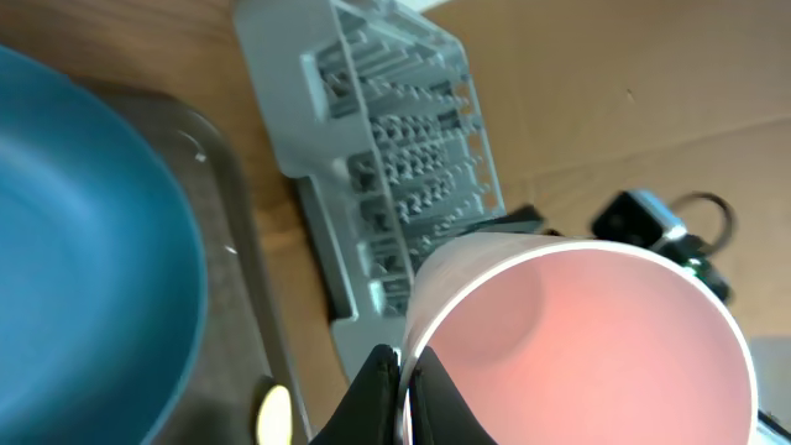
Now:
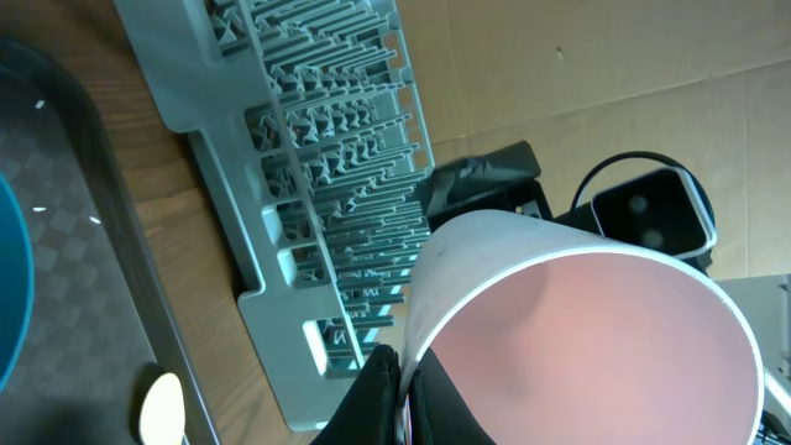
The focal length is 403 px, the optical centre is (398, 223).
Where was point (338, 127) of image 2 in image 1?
[414, 171]
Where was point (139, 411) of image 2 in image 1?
[256, 415]
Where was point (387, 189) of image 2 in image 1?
[456, 228]
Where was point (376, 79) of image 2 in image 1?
[447, 125]
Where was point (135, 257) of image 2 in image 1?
[258, 283]
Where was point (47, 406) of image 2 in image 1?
[195, 402]
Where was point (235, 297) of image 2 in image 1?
[328, 323]
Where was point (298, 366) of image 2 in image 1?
hidden
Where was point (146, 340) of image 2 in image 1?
[263, 355]
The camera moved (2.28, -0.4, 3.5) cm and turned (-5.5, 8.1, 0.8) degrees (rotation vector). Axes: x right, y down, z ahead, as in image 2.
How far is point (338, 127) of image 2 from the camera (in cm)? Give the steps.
Match in image 1: (414, 171)
Lens distortion: small
With the camera's turn undone = (414, 171) rotated by (5.5, -8.1, -0.8) degrees = (356, 131)
Parallax in x = 356 - 338 = 18 px
Pixels from centre = 356 - 398 = -42 px
Depth = (focal length · move right - pixels from centre · move ahead) / parallax = (403 · 2.28 - (-42) · 3.5) / 18 = (918.84 - (-147)) / 18 = 1065.84 / 18 = 59.2 cm
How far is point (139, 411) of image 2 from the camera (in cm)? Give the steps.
Match in image 1: (256, 415)
Lens distortion: small
With the camera's turn undone = (256, 415) rotated by (5.5, -8.1, -0.8) degrees = (198, 382)
Parallax in x = 198 - 139 = 59 px
Pixels from centre = 198 - 398 = -200 px
Depth = (focal length · move right - pixels from centre · move ahead) / parallax = (403 · 2.28 - (-200) · 3.5) / 59 = (918.84 - (-700)) / 59 = 1618.84 / 59 = 27.4 cm
